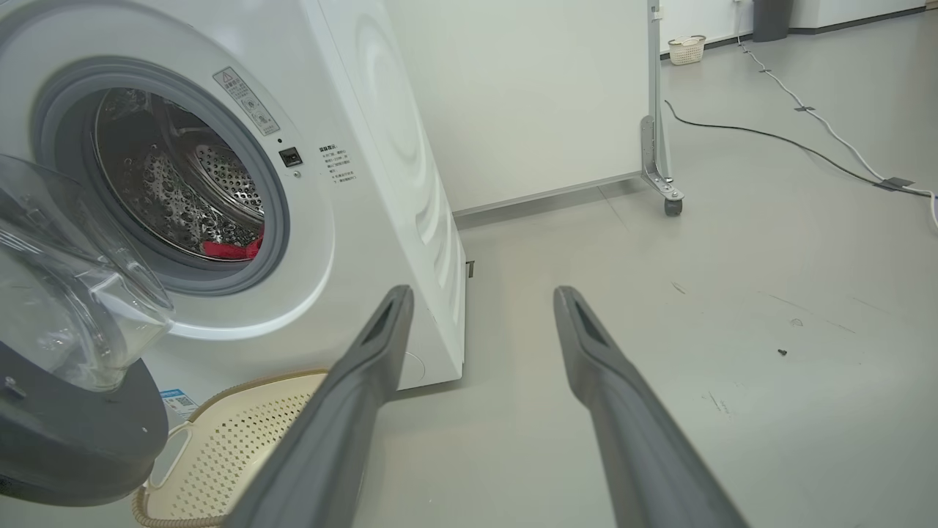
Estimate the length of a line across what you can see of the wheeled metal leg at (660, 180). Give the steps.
True span ≈ 24.5 cm
Opposite edges: (641, 130), (674, 216)
Span in pixels = √((674 - 641)² + (216 - 130)²) = 92 px
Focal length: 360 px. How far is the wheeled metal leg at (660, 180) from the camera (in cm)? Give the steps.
Distance from the camera = focal length × true span / span in pixels = 360 × 24.5 / 92 = 95.9 cm
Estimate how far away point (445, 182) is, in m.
1.028
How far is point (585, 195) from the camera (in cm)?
111.9
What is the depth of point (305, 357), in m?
0.585
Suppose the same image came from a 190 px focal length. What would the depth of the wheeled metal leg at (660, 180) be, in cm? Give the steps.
Distance from the camera = focal length × true span / span in pixels = 190 × 24.5 / 92 = 50.6 cm
